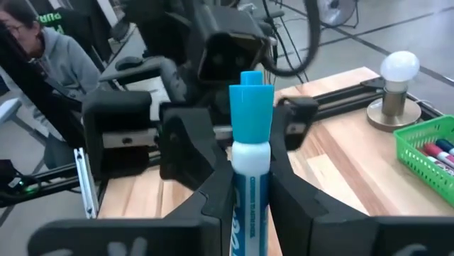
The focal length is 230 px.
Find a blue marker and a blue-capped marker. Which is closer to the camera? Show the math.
Blue marker: at (251, 94), depth ≈ 8.6 cm
Blue-capped marker: at (443, 144), depth ≈ 41.4 cm
Compare the depths: 8.6 < 41.4
Closer to the camera: blue marker
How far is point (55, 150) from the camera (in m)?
1.281
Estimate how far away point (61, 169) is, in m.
0.591
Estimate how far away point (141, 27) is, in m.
0.200
